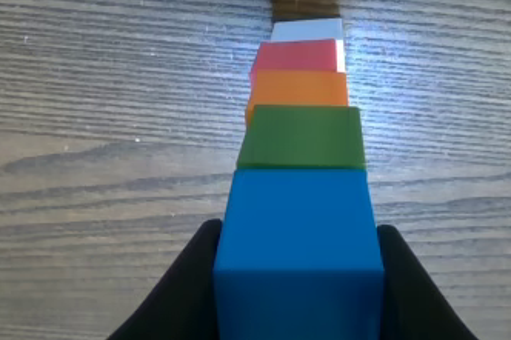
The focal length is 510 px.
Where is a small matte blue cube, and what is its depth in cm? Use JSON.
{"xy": [297, 266], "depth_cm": 7.6}
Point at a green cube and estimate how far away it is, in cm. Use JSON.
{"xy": [297, 125], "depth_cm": 11.0}
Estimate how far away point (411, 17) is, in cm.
19.3
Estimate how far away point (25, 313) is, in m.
0.268
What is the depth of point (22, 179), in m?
0.231
